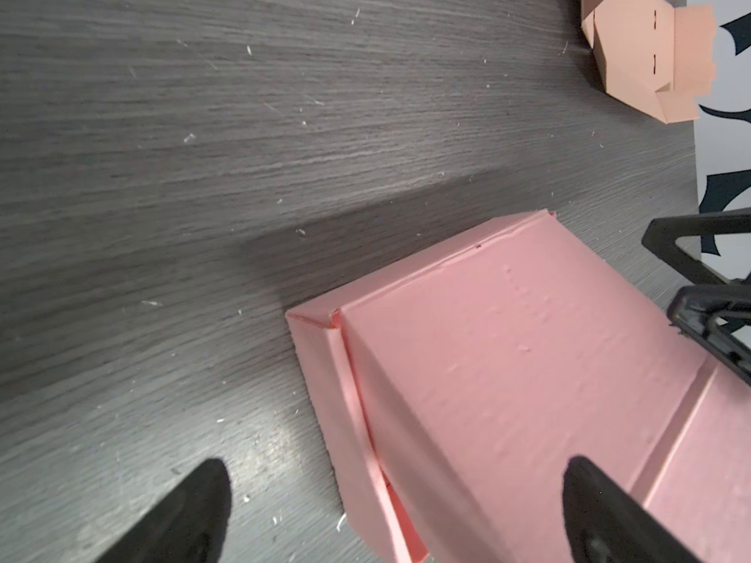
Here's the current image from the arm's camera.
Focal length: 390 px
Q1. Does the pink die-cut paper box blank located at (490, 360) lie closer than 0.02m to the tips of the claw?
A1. No.

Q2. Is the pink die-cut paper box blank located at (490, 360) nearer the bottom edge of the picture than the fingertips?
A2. No.

